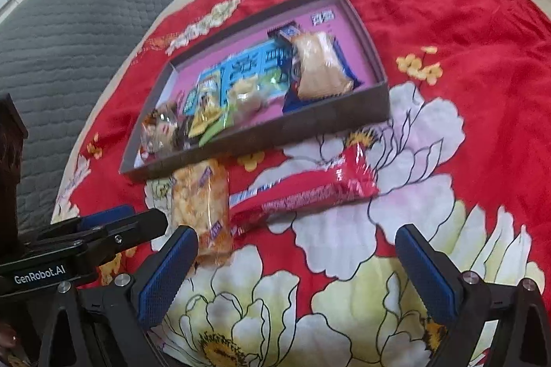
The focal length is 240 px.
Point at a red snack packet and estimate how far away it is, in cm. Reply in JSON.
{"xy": [343, 179], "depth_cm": 14.7}
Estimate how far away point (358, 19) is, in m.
0.200
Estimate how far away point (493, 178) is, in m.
0.115
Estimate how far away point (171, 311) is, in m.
0.149
